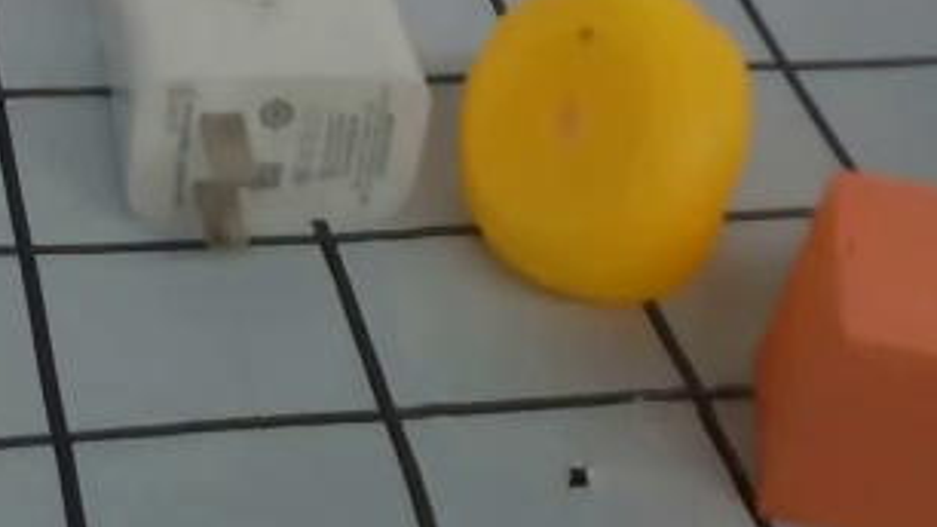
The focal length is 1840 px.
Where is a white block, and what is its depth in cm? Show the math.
Pixel: (249, 4)
Edge pixels: (111, 64), (417, 64)
Span in the image = 417 − 111 = 306 px
Actual span ≈ 4.8 cm
Distance from the camera = focal length × actual span / span in the image = 1840 × 4.8 / 306 = 28.9 cm
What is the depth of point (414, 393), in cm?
27.1
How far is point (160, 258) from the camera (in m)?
0.29
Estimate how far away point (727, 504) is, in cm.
26.3
